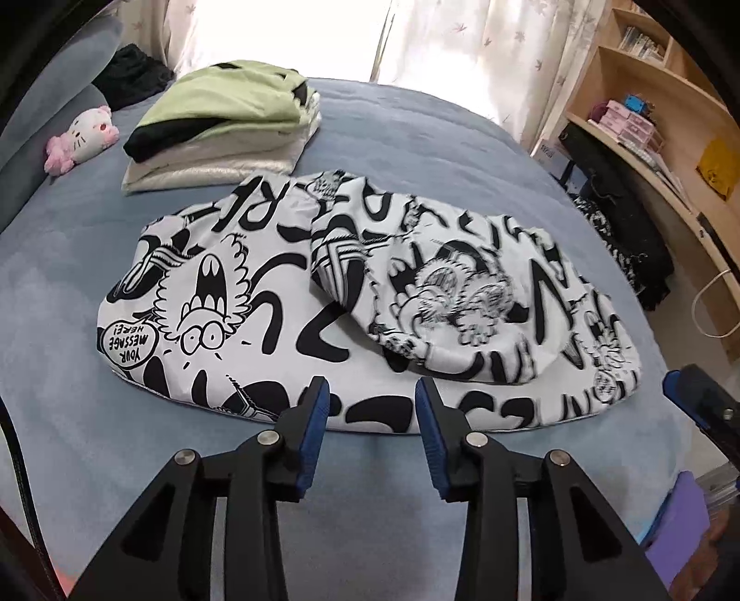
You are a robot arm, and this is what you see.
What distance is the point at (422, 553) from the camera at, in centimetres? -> Seen from the camera, the point at (422, 553) lies at a depth of 14.4 centimetres.
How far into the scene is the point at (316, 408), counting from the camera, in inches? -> The depth of the point at (316, 408) is 3.8 inches.
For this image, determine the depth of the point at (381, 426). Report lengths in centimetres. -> Measured from the camera, the point at (381, 426) is 18.8 centimetres away.
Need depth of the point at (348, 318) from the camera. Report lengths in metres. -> The camera is separated from the point at (348, 318) by 0.232 metres.
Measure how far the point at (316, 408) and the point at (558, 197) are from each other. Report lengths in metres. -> From the point at (316, 408) to the point at (558, 197) it is 0.803 metres.
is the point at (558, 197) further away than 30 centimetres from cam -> Yes
